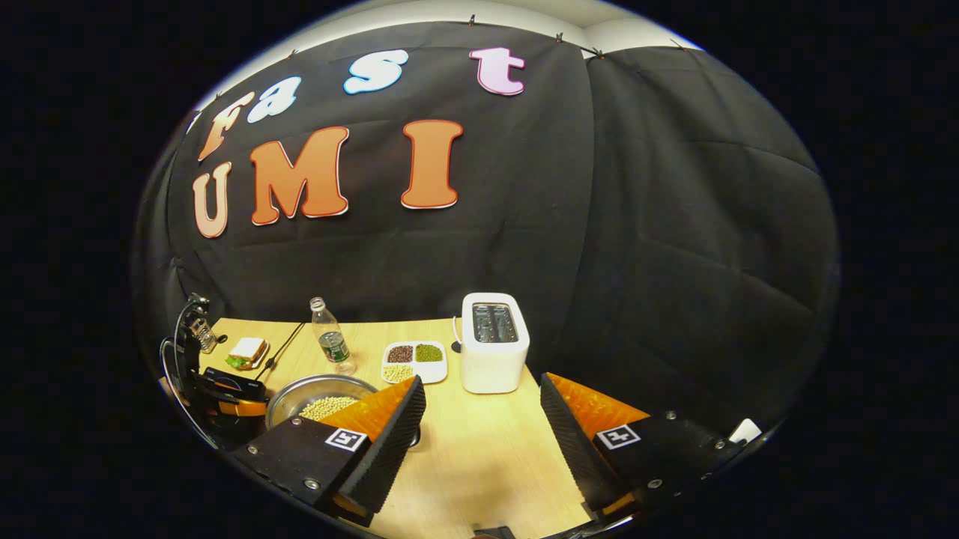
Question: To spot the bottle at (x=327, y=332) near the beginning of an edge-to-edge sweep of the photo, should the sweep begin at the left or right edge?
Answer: left

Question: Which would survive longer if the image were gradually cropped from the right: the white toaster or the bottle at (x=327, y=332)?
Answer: the bottle

